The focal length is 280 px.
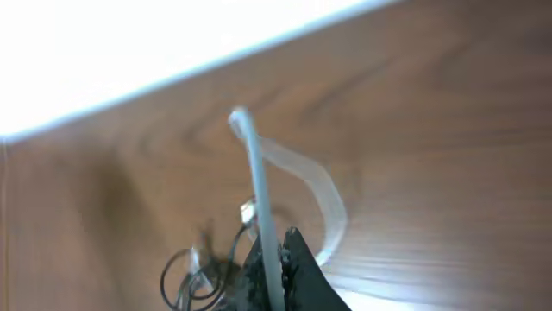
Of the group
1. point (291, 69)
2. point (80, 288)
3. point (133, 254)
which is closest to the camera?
point (291, 69)

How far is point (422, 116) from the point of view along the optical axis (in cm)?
26.4

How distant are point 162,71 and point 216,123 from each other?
0.436ft

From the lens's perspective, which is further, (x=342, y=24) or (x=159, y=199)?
(x=159, y=199)

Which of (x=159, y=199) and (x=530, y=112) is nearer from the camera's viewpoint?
(x=530, y=112)

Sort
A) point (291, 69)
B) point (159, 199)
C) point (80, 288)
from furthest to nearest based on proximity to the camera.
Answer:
1. point (80, 288)
2. point (159, 199)
3. point (291, 69)

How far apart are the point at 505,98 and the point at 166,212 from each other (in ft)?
1.45

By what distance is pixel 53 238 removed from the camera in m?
0.64

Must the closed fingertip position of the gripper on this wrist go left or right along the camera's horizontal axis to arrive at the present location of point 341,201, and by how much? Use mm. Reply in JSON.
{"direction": "right", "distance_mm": 74}

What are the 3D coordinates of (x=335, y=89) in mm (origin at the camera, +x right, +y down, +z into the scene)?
(69, -71, 307)

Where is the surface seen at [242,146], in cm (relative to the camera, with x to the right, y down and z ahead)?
(-4.0, -1.0, 37.0)

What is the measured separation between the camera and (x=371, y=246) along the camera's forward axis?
0.939 ft

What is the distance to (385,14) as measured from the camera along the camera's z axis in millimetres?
281

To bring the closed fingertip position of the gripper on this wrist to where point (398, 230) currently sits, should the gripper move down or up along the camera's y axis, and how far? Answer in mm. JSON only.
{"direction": "down", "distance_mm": 40}

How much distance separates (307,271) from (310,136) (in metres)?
0.26

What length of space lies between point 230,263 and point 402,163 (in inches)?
9.91

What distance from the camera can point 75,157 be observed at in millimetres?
590

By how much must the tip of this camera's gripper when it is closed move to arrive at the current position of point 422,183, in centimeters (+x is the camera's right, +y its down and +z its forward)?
(14.1, -0.7, 16.9)

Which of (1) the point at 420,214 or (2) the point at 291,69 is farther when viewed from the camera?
(2) the point at 291,69

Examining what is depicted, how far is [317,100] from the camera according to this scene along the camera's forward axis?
1.040 feet

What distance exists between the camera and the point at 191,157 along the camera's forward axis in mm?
416

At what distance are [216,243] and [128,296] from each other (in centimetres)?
24.0

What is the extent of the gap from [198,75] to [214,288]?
306mm

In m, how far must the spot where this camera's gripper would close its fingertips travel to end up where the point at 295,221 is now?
0.24

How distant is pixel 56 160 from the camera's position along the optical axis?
63.2 cm

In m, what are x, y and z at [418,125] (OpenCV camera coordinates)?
(0.139, -0.027, 0.266)

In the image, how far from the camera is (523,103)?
22.7cm
